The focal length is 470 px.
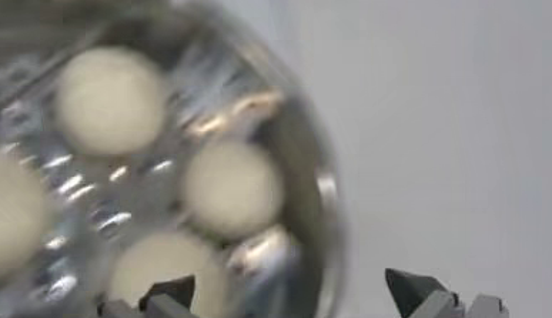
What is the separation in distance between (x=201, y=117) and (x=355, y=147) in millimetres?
284

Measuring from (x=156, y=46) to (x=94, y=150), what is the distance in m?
0.105

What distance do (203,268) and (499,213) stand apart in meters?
0.305

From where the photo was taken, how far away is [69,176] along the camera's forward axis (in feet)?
1.001

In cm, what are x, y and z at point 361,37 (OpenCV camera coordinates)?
(10.9, -15.5, 60.8)

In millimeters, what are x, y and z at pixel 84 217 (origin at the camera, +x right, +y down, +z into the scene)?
(-123, 38, 299)

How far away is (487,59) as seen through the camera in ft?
1.539

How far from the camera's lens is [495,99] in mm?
459

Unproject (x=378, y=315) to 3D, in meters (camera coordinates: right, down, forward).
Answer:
(0.122, 0.186, 0.553)

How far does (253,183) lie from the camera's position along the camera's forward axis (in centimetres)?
31.3

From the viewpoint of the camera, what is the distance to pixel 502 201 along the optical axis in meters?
0.446

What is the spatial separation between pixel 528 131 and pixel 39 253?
41.1cm

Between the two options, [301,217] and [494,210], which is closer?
[301,217]

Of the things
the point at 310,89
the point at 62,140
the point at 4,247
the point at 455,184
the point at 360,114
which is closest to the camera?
the point at 4,247

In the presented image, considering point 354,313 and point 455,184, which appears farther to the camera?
point 354,313

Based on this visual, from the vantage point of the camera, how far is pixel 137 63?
1.035 feet

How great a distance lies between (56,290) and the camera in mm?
272

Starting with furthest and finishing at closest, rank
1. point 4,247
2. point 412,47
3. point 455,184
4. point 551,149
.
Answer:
point 412,47
point 455,184
point 551,149
point 4,247

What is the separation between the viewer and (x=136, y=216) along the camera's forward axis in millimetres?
316

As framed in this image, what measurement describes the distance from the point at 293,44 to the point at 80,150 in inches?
17.98

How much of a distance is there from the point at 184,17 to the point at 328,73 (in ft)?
1.124

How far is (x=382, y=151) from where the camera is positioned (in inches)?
22.38

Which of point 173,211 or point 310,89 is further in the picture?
point 310,89
